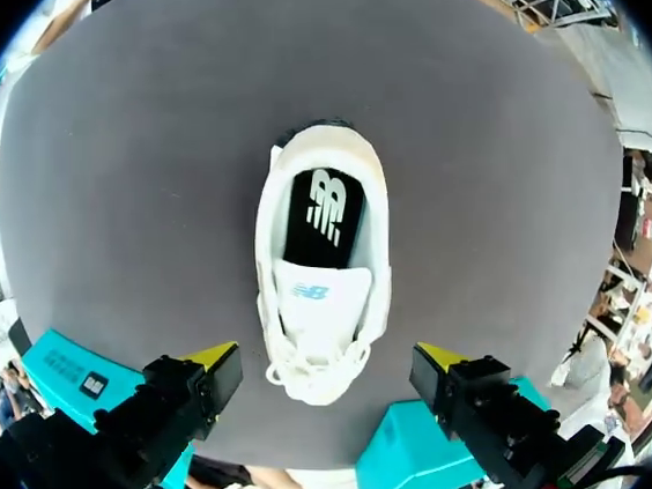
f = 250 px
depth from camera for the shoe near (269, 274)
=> 15.9 centimeters
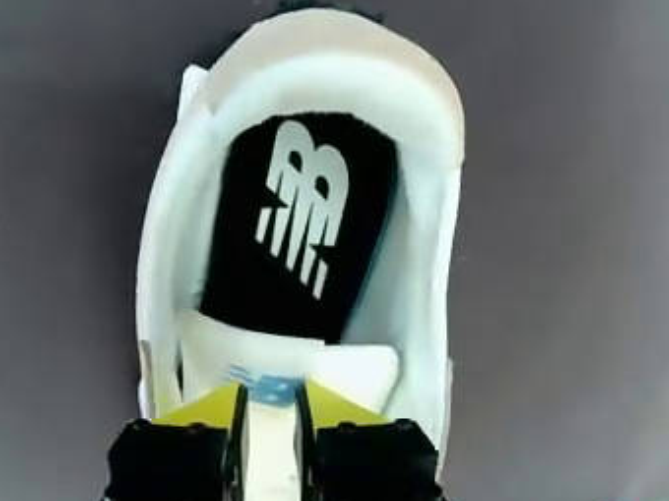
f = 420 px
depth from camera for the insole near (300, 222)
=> 14.3 centimeters
